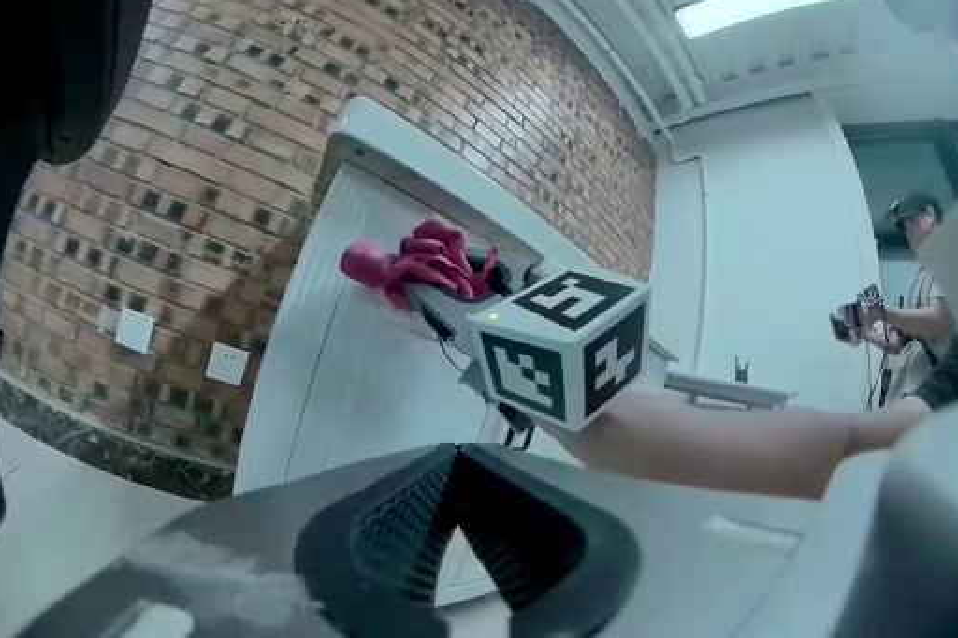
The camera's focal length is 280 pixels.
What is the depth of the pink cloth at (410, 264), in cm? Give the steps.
True size: about 13.6 cm
Endpoints: (345, 273), (495, 253)
Apparent size = sqrt((495 - 345)^2 + (273 - 253)^2) = 151 px
Depth = focal length * true size / apparent size = 280 * 13.6 / 151 = 25.2 cm
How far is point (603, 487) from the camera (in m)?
0.07
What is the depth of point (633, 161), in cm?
156.5
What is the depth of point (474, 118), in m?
0.91
